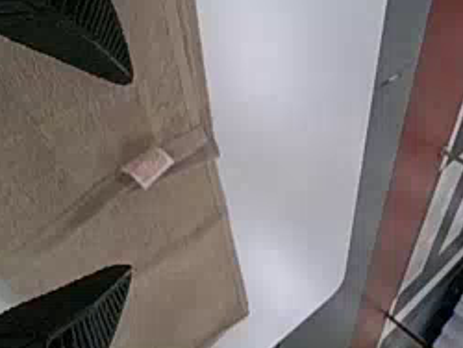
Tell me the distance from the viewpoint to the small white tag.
~294 millimetres
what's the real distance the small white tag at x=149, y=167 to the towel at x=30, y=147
~77 millimetres
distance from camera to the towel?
~240 millimetres
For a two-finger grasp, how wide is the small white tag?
~30 millimetres
